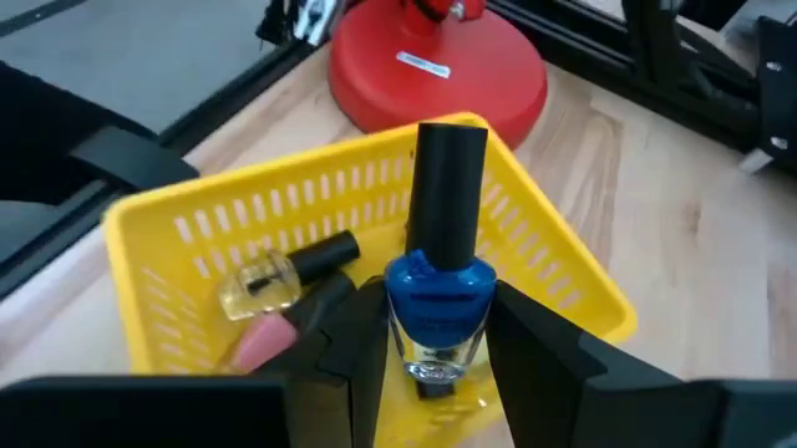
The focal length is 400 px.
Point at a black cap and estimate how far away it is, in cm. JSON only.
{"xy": [450, 187], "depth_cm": 8.9}
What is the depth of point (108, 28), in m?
1.349
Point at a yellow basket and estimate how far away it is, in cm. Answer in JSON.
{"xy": [187, 213], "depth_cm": 14.6}
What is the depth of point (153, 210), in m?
0.137
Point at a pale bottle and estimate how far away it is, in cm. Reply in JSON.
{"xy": [280, 276], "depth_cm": 17.2}
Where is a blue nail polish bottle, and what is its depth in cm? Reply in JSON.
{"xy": [438, 293], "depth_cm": 9.0}
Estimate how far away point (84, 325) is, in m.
0.163
